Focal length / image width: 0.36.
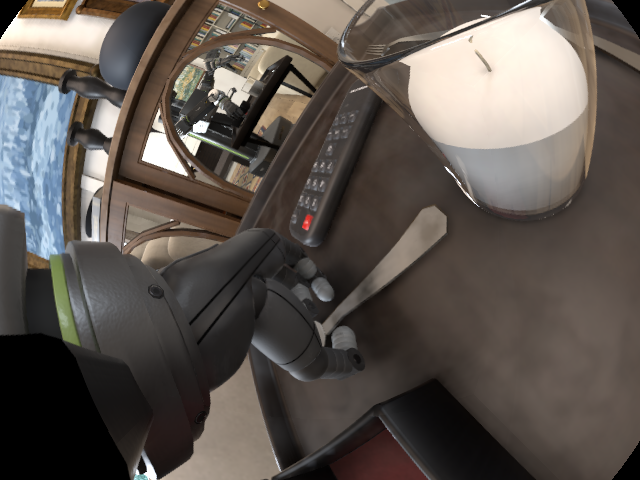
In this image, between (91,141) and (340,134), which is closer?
(340,134)

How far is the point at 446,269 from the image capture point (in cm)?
10.1

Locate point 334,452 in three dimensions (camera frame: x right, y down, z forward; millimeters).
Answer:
(7, 98, 73)

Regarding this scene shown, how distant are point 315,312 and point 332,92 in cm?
26.4

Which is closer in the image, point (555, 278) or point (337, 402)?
point (555, 278)

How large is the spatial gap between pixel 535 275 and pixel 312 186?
16.9 centimetres

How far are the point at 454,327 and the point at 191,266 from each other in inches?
4.33

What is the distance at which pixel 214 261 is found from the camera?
6.7 cm

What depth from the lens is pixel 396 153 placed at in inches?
5.81

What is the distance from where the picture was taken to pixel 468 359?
7.7cm

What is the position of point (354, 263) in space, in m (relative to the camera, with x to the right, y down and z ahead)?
(0.023, 0.016, 0.153)

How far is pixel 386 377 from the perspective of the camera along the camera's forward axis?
107 millimetres

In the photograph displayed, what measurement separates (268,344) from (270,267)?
3.2 cm

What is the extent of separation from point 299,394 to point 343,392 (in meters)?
0.052

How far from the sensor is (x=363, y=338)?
129mm

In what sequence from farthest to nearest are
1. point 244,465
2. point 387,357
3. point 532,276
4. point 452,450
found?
1. point 244,465
2. point 387,357
3. point 532,276
4. point 452,450

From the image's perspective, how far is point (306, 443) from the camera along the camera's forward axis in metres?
0.131

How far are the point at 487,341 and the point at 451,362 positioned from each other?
0.78 inches

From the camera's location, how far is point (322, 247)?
187mm

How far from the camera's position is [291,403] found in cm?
16.1

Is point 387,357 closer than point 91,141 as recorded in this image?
Yes

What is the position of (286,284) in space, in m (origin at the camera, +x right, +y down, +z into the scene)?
(-0.021, 0.028, 0.140)

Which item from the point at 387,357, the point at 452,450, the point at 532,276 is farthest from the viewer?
the point at 387,357
